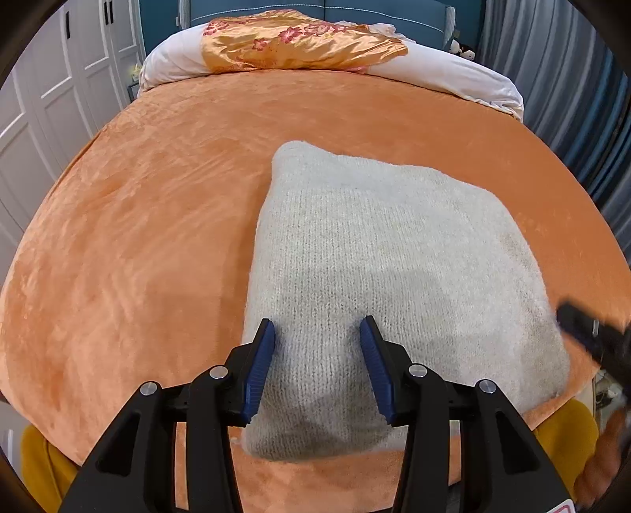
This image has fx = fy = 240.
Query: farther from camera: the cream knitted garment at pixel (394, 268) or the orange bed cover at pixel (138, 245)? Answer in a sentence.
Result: Of the cream knitted garment at pixel (394, 268) and the orange bed cover at pixel (138, 245), the more remote from the camera is the orange bed cover.
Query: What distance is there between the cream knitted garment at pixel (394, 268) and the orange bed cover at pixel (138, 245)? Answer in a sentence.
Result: The distance of the cream knitted garment at pixel (394, 268) from the orange bed cover at pixel (138, 245) is about 261mm.
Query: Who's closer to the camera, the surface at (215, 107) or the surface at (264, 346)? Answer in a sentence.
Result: Checking the surface at (215, 107) against the surface at (264, 346), the one with less depth is the surface at (264, 346).
